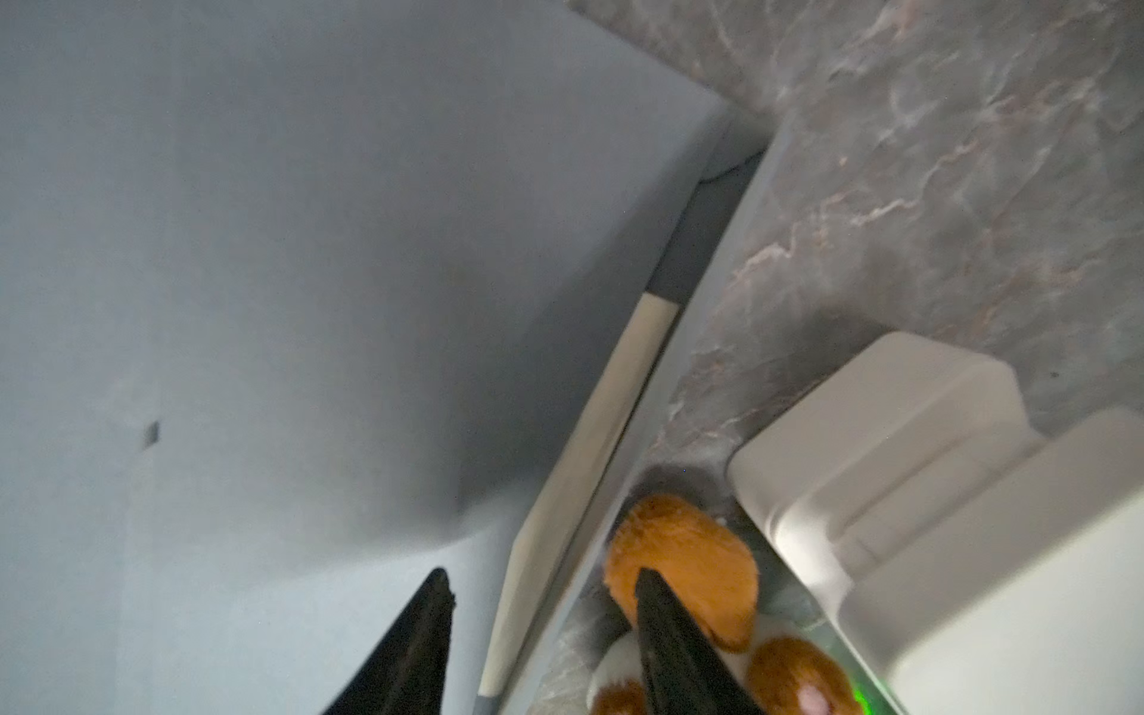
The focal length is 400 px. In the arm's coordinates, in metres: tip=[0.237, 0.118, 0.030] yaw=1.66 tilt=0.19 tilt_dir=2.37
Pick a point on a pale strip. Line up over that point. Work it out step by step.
Pale strip: pixel (588, 445)
Spot straight below the gripper: (545, 530)
Gap right in the picture ≈ 0.012 m
Gap up in the picture ≈ 0.024 m
Picture right, in the arm's axes = (cos(yaw), sin(yaw)) = (cos(1.66), sin(1.66)) = (-0.089, 0.996)
Picture up, in the arm's axes = (-sin(yaw), cos(yaw)) = (-0.996, -0.089)
Move = gap right * picture right + gap up * picture up = 0.012 * (-0.089, 0.996) + 0.024 * (-0.996, -0.089) = (-0.025, 0.010) m
Target = tip + move = (0.237, 0.118) + (-0.025, 0.010) = (0.212, 0.128) m
Distance to move = sqrt((-0.025)^2 + 0.010^2) = 0.027 m
Lined up already (within 0.02 m)? 0.027 >= 0.02, so no
